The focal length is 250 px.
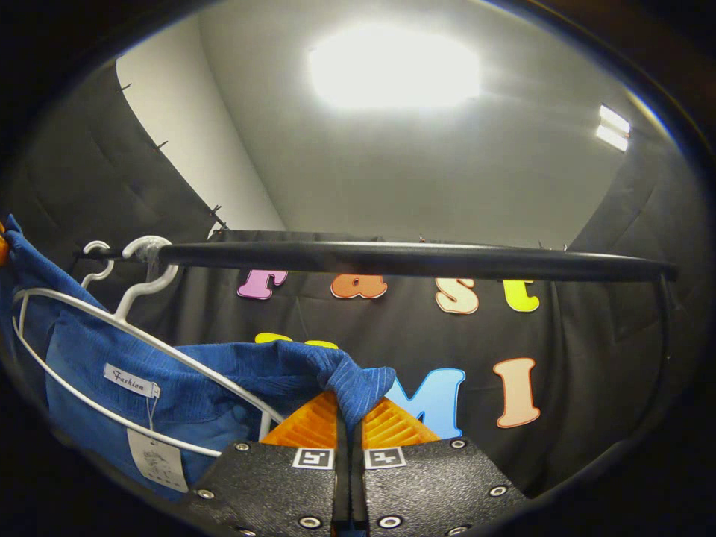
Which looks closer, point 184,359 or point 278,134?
point 184,359

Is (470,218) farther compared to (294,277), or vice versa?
(470,218)

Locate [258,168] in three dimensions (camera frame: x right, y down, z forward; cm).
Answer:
(-99.7, -115.5, 208.2)

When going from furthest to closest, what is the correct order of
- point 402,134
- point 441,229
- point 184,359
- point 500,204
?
point 441,229 > point 500,204 > point 402,134 > point 184,359

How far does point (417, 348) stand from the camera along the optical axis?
28.15 inches

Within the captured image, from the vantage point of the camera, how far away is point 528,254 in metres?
0.101

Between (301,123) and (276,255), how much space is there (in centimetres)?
204.8

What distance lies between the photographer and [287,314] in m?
0.855

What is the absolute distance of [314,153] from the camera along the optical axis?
1.886 metres

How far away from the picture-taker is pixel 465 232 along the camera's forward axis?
7.836 feet

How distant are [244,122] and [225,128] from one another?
0.204m

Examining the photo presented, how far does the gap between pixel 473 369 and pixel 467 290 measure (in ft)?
1.153

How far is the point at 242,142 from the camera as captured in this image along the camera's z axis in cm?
174.6

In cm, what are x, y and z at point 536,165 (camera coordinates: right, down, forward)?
(156.0, -102.5, 145.0)

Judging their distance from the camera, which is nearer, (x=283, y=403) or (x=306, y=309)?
(x=283, y=403)

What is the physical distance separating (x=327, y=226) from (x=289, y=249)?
106.73 inches

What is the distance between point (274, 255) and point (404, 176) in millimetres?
2119

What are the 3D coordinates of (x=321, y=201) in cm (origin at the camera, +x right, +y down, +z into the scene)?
(-38.7, -81.6, 242.7)

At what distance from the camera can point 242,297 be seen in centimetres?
91.6

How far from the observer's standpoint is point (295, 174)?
214.2 cm

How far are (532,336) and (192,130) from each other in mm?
2327

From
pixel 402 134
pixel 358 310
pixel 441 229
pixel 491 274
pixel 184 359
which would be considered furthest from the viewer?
pixel 441 229

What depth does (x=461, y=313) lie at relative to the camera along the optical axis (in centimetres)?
78.7
